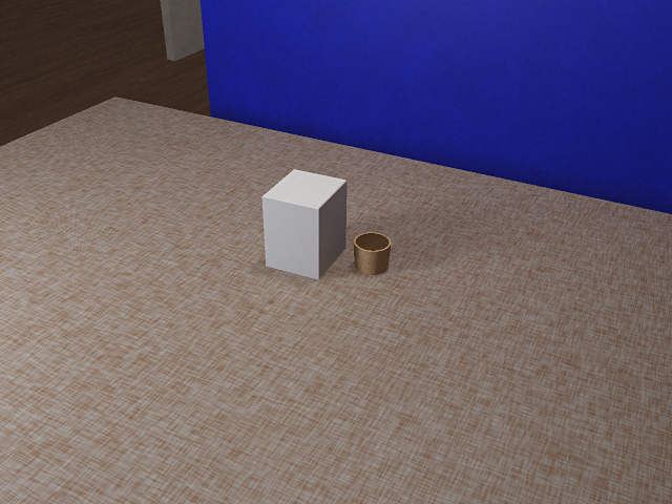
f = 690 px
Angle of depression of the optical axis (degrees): 32 deg
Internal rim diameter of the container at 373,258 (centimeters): 3.2 cm
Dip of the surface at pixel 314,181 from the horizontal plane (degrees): 0 deg
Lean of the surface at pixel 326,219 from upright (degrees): 0 deg
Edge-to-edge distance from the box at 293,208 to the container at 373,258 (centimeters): 1.8 cm
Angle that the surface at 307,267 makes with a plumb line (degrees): 0 deg
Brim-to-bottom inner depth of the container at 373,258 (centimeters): 2.1 cm
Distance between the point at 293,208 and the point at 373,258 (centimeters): 8.9 cm
